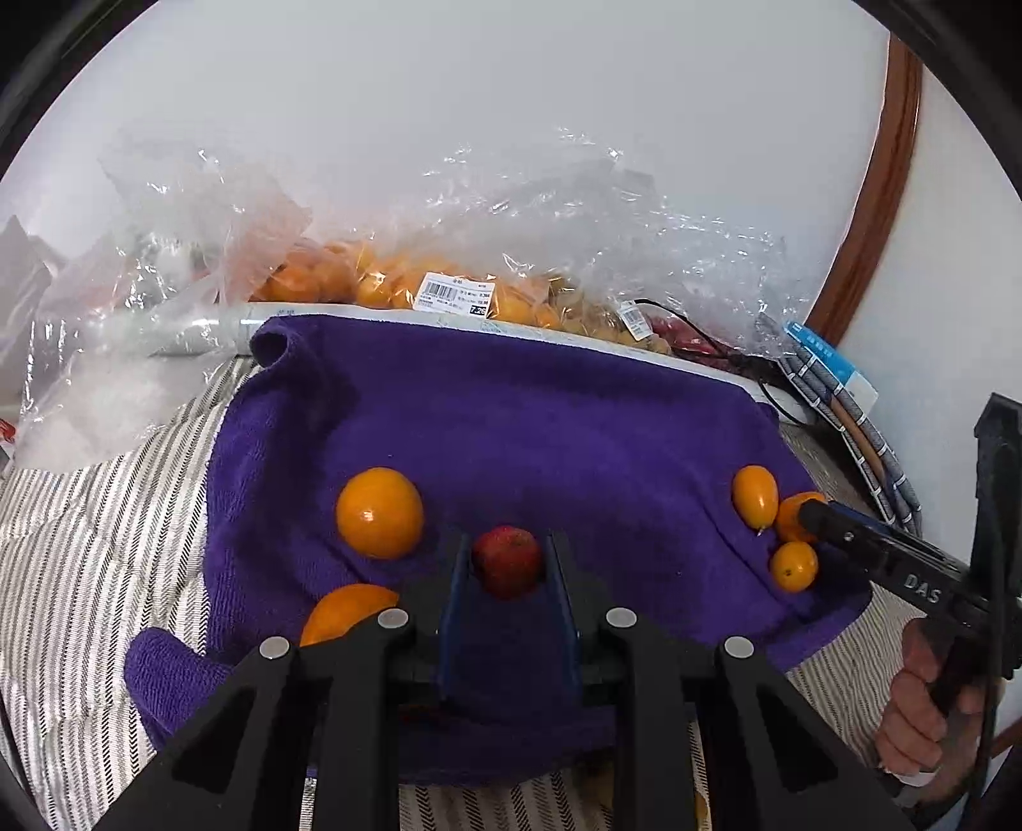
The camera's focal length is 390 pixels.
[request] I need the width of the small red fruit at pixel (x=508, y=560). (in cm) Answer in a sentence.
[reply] The width across the small red fruit at pixel (x=508, y=560) works out to 2.0 centimeters.
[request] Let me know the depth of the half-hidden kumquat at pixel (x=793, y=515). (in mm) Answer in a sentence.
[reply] The half-hidden kumquat at pixel (x=793, y=515) appears at a camera distance of 189 millimeters.
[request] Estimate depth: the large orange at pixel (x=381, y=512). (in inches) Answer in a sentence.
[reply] The z-distance from the camera to the large orange at pixel (x=381, y=512) is 5.1 inches.
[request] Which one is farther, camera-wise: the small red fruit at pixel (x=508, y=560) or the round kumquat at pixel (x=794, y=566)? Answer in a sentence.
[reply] As for the small red fruit at pixel (x=508, y=560) and the round kumquat at pixel (x=794, y=566), the farther away is the round kumquat.
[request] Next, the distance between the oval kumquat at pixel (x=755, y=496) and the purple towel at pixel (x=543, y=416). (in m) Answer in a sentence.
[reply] The distance separating the oval kumquat at pixel (x=755, y=496) and the purple towel at pixel (x=543, y=416) is roughly 0.142 meters.
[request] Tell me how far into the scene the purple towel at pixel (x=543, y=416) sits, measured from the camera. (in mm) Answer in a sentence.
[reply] The depth of the purple towel at pixel (x=543, y=416) is 233 millimeters.
